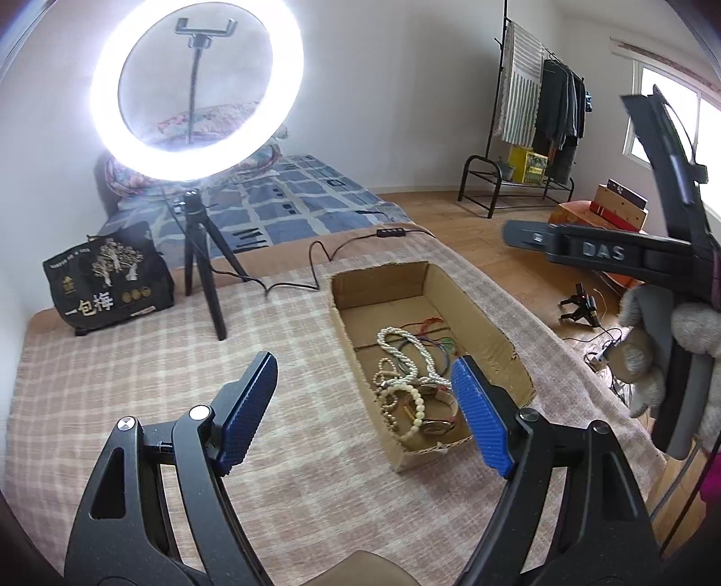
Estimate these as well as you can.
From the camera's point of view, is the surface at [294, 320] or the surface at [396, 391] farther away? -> the surface at [294, 320]
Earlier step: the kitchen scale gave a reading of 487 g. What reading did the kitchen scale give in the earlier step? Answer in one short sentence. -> The kitchen scale gave a reading of 487 g.
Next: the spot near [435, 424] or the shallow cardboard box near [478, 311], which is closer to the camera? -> the spot near [435, 424]
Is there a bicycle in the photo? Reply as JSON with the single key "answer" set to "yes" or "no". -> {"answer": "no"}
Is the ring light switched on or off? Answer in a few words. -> It is switched on.
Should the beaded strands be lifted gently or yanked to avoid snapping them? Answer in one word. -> Gently
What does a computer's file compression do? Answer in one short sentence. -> It makes files take up less storage space.
